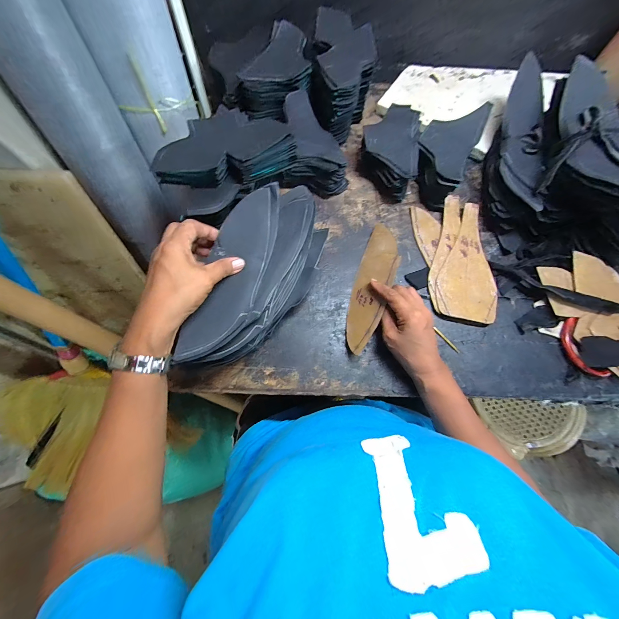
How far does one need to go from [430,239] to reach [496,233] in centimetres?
11.2

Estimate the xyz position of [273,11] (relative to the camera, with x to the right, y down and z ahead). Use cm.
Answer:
(-6.7, -55.7, 50.4)

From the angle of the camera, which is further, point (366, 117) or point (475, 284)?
point (366, 117)

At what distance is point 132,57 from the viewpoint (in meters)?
0.363

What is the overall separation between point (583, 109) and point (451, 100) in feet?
0.720

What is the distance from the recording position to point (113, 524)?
225 mm

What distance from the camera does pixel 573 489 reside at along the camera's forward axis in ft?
3.326

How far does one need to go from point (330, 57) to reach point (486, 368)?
0.562 meters

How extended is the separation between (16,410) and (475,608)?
38.03 inches

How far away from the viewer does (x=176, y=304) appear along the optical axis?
26.1cm

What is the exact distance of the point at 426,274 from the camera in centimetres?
42.8

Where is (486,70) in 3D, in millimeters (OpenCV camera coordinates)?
(354, -479, 540)

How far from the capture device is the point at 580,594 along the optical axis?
15.6 centimetres

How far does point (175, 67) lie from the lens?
1.316ft

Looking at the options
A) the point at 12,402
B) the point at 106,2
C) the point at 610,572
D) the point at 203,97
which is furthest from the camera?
the point at 12,402

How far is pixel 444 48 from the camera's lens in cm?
53.3

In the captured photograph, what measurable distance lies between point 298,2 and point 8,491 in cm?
123.4

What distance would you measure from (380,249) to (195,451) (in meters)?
0.744

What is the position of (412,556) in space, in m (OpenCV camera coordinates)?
(0.065, 0.155, 0.169)

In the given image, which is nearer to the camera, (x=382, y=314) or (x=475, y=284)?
(x=382, y=314)

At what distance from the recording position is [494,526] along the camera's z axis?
0.187 meters

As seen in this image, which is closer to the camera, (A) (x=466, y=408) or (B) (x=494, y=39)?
(A) (x=466, y=408)

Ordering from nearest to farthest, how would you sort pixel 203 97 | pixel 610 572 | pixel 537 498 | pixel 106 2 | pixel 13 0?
pixel 610 572 → pixel 537 498 → pixel 13 0 → pixel 106 2 → pixel 203 97
